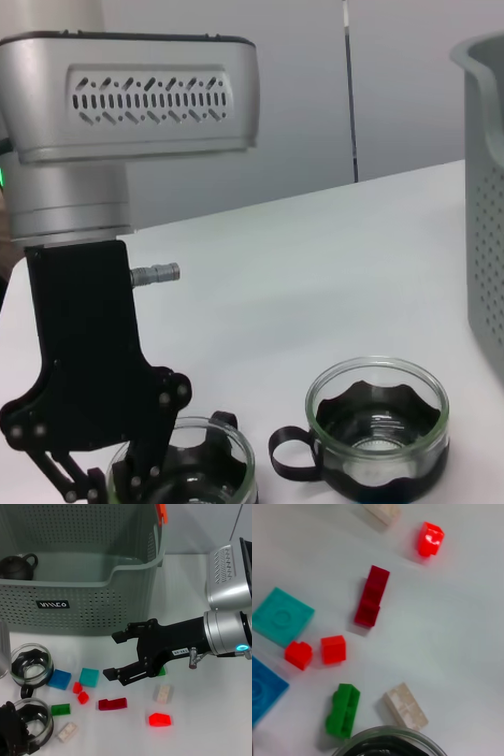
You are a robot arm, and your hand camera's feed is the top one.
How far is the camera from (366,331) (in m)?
0.477

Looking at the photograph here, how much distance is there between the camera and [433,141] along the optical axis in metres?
0.786

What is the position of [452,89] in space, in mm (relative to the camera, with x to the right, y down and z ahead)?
(231, -187, 757)

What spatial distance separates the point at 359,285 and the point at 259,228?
0.147 m

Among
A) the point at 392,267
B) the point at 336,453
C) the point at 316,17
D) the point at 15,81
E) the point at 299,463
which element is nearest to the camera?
the point at 15,81

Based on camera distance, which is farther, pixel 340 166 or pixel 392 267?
pixel 340 166

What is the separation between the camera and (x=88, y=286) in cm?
28.5

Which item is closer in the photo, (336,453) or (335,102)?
(336,453)

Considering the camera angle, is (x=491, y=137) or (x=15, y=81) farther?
(x=491, y=137)

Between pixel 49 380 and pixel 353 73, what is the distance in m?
0.561

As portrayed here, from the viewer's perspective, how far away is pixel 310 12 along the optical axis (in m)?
0.703

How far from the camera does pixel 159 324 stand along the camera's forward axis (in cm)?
52.7

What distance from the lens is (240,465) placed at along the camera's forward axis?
348 millimetres

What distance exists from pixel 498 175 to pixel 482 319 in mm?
109

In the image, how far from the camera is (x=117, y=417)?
297mm

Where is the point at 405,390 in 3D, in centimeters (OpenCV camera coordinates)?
(8.9, 8.0, 37.8)

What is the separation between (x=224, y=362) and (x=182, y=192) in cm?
36.3

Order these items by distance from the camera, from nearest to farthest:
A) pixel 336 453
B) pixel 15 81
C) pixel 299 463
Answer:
pixel 15 81 → pixel 336 453 → pixel 299 463

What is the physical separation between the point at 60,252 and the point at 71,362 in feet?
0.160

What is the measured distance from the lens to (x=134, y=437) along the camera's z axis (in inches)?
11.90

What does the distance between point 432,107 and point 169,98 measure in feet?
1.837

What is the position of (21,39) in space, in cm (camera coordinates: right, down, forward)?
(-8.9, -8.2, 25.3)

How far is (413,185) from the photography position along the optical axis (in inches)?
26.39
